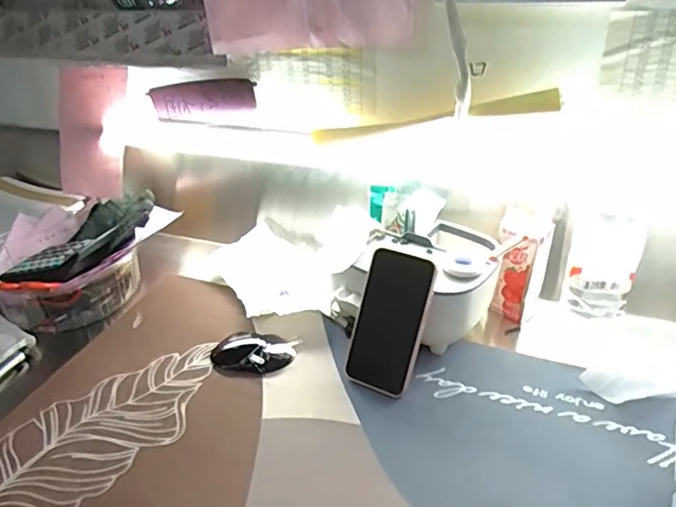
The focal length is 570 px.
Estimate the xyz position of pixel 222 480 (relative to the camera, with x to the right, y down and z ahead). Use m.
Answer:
(-0.112, 0.219, 0.541)

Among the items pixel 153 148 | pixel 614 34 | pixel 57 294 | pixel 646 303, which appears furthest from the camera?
pixel 153 148

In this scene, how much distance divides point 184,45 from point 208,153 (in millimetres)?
181

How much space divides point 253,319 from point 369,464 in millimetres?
261

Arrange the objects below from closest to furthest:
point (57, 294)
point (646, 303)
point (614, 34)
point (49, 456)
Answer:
point (49, 456), point (614, 34), point (57, 294), point (646, 303)

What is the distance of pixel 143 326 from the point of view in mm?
756

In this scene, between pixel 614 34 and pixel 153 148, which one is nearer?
pixel 614 34

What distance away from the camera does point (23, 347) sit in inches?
27.33

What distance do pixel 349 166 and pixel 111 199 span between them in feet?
1.276

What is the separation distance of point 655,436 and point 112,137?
81.9 centimetres

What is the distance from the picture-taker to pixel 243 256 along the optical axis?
0.867m

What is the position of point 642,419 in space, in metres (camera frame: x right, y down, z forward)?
(0.318, 0.174, 0.621)

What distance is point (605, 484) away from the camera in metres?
0.555

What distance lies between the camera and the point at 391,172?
0.797 m

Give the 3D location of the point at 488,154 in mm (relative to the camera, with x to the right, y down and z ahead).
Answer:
(196, -130, 762)

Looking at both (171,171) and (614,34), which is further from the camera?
(171,171)

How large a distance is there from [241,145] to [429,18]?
0.341 metres

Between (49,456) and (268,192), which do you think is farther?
(268,192)

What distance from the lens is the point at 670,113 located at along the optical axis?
661 millimetres

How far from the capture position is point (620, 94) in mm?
668

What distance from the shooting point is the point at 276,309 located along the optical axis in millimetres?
781

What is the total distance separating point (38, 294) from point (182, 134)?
34.4 centimetres

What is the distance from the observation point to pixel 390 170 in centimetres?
79.5
